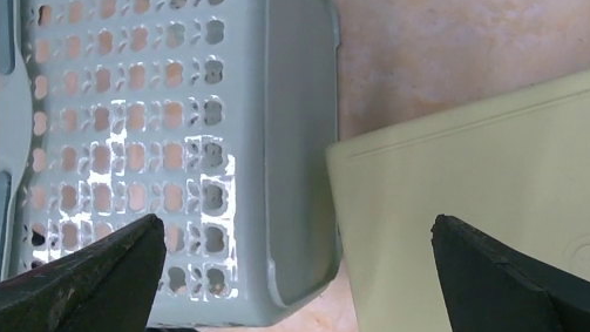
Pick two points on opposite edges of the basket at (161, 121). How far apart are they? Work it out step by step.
Real size ~ 21.5 cm
Edges: (1, 126), (337, 126)
Size in the image = 337 - 1 = 336 px
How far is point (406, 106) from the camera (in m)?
0.359
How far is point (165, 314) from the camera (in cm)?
25.1
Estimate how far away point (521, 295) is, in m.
0.090
